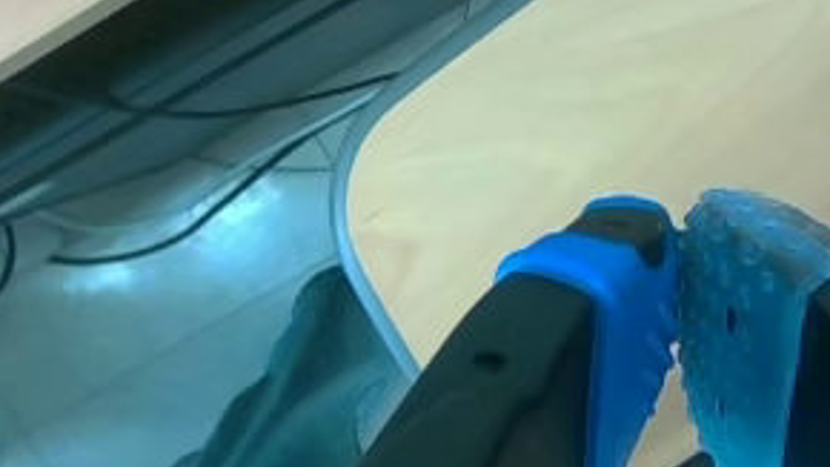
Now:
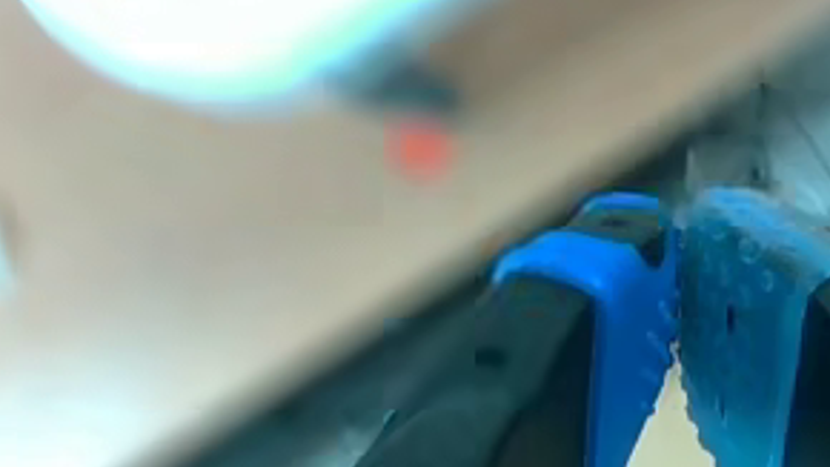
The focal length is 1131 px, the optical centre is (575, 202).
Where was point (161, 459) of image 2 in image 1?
out of view
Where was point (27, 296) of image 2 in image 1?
out of view
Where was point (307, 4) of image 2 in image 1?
out of view
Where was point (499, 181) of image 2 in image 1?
out of view
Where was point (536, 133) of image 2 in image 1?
out of view
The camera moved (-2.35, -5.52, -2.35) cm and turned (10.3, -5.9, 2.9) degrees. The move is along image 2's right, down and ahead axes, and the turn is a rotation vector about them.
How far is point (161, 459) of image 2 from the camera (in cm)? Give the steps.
Same point in image 1: out of view, so can't triangulate
Estimated depth ≈ 48.8 cm
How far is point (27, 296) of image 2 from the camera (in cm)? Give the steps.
Same point in image 1: out of view, so can't triangulate
Estimated depth ≈ 49.0 cm
